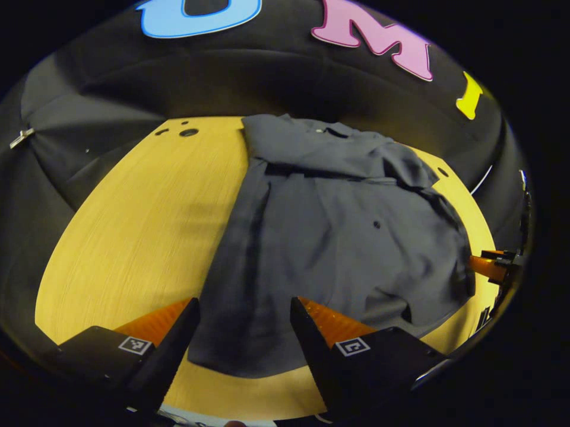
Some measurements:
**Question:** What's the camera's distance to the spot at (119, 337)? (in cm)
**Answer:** 4.4 cm

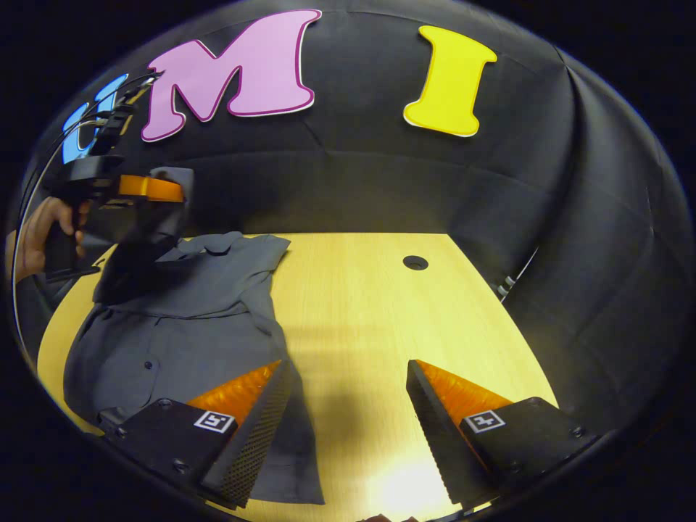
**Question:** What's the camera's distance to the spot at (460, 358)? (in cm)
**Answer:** 25.2 cm

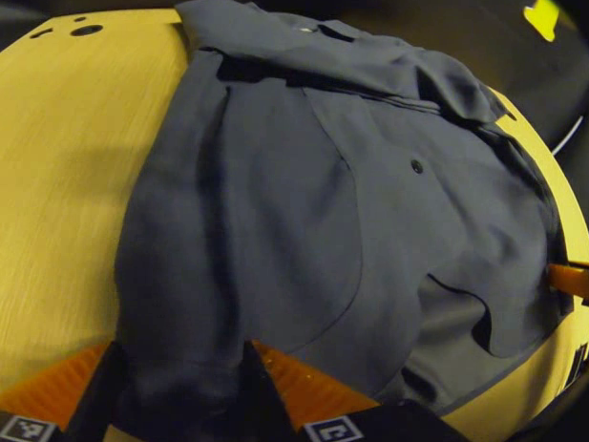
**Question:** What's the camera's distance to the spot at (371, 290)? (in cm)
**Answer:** 16.5 cm

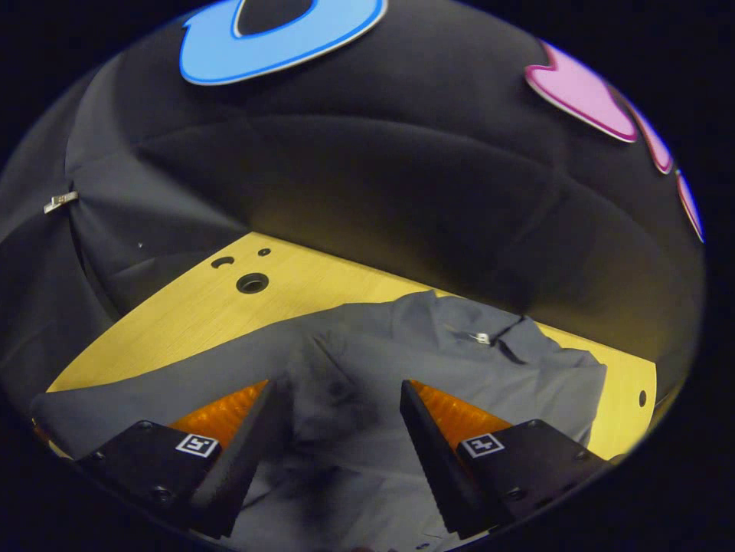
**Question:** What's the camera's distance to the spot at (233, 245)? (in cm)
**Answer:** 40.4 cm

